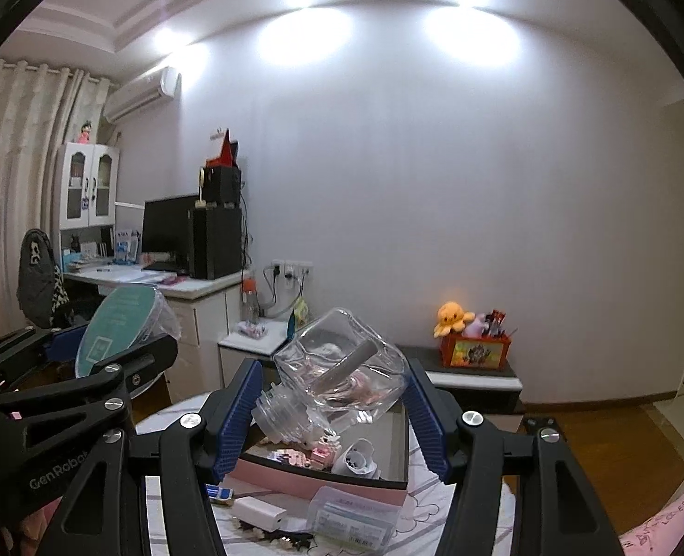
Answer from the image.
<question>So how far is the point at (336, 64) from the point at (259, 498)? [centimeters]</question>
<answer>179.1</answer>
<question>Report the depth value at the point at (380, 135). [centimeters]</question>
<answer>130.6</answer>
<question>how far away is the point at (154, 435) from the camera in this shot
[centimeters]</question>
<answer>6.5</answer>
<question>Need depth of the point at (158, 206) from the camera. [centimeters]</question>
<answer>146.7</answer>
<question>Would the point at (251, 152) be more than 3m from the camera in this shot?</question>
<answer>nope</answer>
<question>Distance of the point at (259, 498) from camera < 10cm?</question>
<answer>nope</answer>
